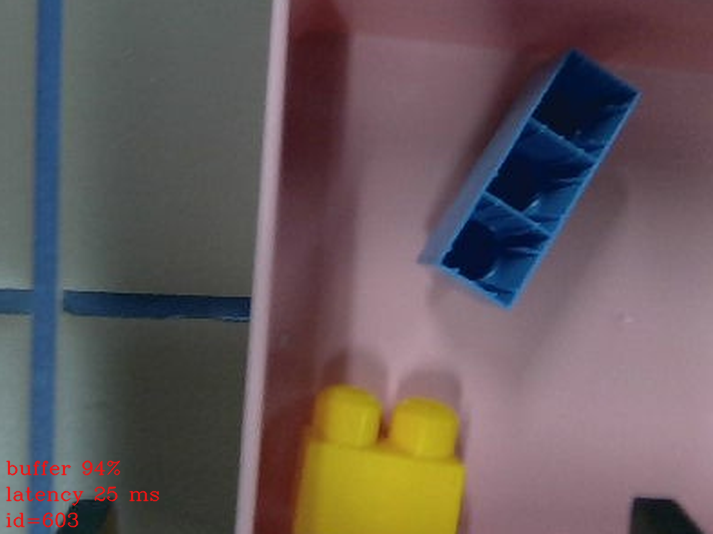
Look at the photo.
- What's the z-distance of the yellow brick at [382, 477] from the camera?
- About 32.3 cm
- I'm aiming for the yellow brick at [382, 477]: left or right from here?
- Right
